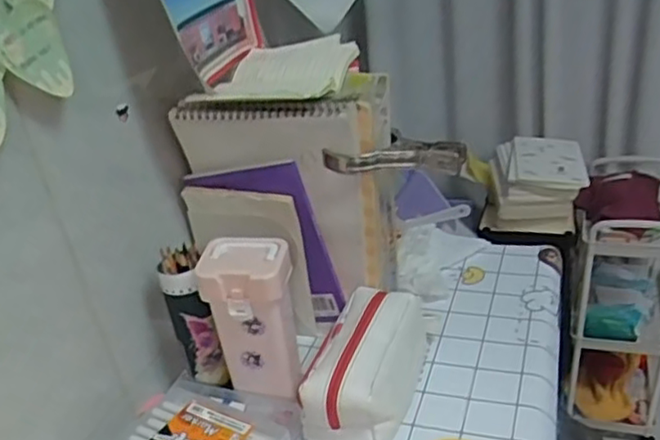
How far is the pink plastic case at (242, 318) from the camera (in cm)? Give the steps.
Edges: (241, 237), (255, 393)
True span ≈ 15.7 cm
Span in the image = √((255 - 241)² + (393 - 237)²) = 157 px
Focal length ≈ 650 px
Distance from the camera = focal length · true span / span in the image = 650 · 15.7 / 157 = 65.0 cm
